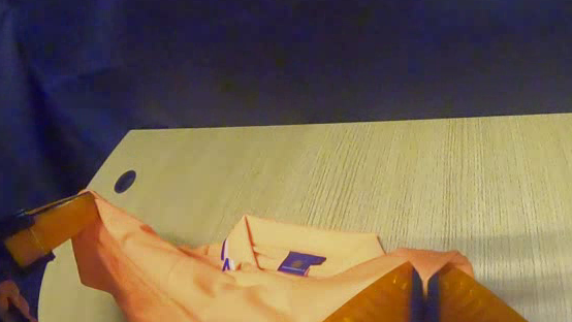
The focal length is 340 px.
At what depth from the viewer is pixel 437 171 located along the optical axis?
307mm

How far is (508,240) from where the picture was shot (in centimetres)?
21.7

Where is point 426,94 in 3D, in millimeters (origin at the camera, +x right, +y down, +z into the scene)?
(160, -87, 348)

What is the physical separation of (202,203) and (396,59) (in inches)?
12.07

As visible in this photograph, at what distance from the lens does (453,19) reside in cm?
26.3

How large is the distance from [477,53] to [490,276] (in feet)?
0.819

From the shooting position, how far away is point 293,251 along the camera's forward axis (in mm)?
309

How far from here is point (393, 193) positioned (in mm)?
311

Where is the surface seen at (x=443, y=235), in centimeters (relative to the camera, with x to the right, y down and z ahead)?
(12.7, 7.6, 25.1)

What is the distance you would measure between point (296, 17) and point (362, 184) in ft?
0.717

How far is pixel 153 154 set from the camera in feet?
1.867

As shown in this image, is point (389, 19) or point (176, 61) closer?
point (389, 19)

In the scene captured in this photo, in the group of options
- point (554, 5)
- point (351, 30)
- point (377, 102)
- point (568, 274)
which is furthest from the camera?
point (377, 102)

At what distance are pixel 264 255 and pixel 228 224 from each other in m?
0.072

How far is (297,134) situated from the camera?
452 mm

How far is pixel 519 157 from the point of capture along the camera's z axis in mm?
270

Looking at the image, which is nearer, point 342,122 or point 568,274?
point 568,274

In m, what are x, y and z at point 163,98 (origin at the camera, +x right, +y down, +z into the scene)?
(-0.228, -0.112, 0.558)

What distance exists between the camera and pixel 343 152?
1.277ft

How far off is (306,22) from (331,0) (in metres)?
0.044

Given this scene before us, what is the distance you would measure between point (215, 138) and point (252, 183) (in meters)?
0.152

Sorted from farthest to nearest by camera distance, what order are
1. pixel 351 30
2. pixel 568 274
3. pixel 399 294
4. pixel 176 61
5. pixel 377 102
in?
1. pixel 176 61
2. pixel 377 102
3. pixel 351 30
4. pixel 568 274
5. pixel 399 294

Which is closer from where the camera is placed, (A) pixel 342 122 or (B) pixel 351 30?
(B) pixel 351 30
